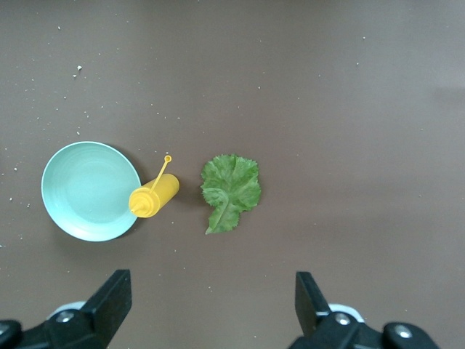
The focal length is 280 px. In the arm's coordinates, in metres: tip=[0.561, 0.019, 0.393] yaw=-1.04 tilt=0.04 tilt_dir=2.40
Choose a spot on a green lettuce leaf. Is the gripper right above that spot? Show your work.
Green lettuce leaf: at (231, 189)
Where the gripper would land: (234, 181)
Offset right in the image ≈ -0.005 m
Offset up in the image ≈ -0.016 m
Image right, in the arm's axes = (cos(yaw), sin(yaw)) = (cos(-1.04), sin(-1.04)) = (0.506, -0.862)
Image up, in the arm's axes = (-sin(yaw), cos(yaw)) = (0.862, 0.506)
Move = offset right × image right + offset up × image up = -0.005 × (0.506, -0.862) + (-0.016) × (0.862, 0.506) = (-0.016, -0.004) m
New position = tip + move = (0.561, 0.019) + (-0.016, -0.004) = (0.545, 0.015) m
Distance to move = √((-0.016)² + (-0.004)²) = 0.016 m
Lined up (within 0.02 m)? 0.016 < 0.02, so yes
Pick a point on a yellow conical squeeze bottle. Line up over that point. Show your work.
Yellow conical squeeze bottle: at (150, 196)
Where the gripper would land: (234, 181)
Offset right in the image ≈ -0.117 m
Offset up in the image ≈ -0.001 m
Image right, in the arm's axes = (cos(yaw), sin(yaw)) = (cos(-1.04), sin(-1.04)) = (0.506, -0.862)
Image up, in the arm's axes = (-sin(yaw), cos(yaw)) = (0.862, 0.506)
Move = offset right × image right + offset up × image up = -0.117 × (0.506, -0.862) + (-0.001) × (0.862, 0.506) = (-0.060, 0.100) m
New position = tip + move = (0.561, 0.019) + (-0.060, 0.100) = (0.501, 0.119) m
Distance to move = √((-0.060)² + 0.100²) = 0.117 m
Lined up already (within 0.02 m)? 0.117 ≥ 0.02, so no
